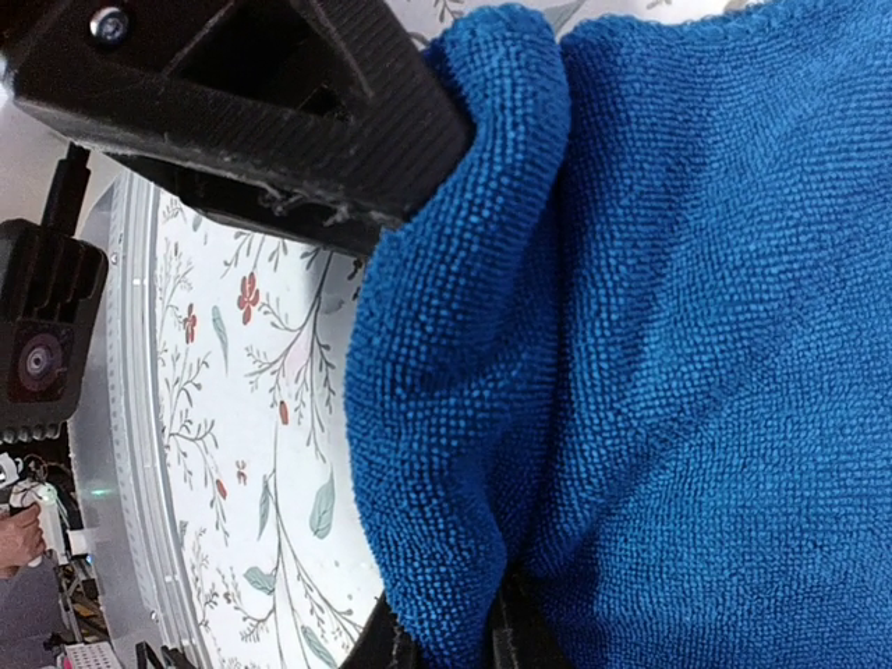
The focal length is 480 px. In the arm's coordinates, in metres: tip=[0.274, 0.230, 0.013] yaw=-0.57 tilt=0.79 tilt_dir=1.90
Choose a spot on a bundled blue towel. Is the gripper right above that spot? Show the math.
Bundled blue towel: pixel (620, 363)
Where the gripper would land: (468, 566)
Offset right in the image ≈ 0.035 m
Offset up in the image ≈ 0.046 m
Image right, in the arm's axes = (cos(yaw), sin(yaw)) = (cos(-0.57), sin(-0.57)) = (0.842, -0.540)
Image up, in the arm's axes = (-sin(yaw), cos(yaw)) = (0.540, 0.842)
Move = offset right × image right + offset up × image up = 0.035 × (0.842, -0.540) + 0.046 × (0.540, 0.842) = (0.054, 0.020) m
Target = tip + move = (0.274, 0.230) + (0.054, 0.020) = (0.328, 0.250) m
Length of the move = √(0.054² + 0.020²) = 0.058 m
Lined up (within 0.02 m)? 0.058 ≥ 0.02, so no
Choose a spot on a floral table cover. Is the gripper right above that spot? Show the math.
Floral table cover: pixel (255, 310)
Where the gripper would land: (468, 566)
Offset right in the image ≈ -0.099 m
Offset up in the image ≈ 0.064 m
Image right, in the arm's axes = (cos(yaw), sin(yaw)) = (cos(-0.57), sin(-0.57)) = (0.842, -0.540)
Image up, in the arm's axes = (-sin(yaw), cos(yaw)) = (0.540, 0.842)
Move = offset right × image right + offset up × image up = -0.099 × (0.842, -0.540) + 0.064 × (0.540, 0.842) = (-0.049, 0.107) m
Target = tip + move = (0.274, 0.230) + (-0.049, 0.107) = (0.225, 0.337) m
Length of the move = √((-0.049)² + 0.107²) = 0.118 m
Lined up (within 0.02 m)? 0.118 ≥ 0.02, so no
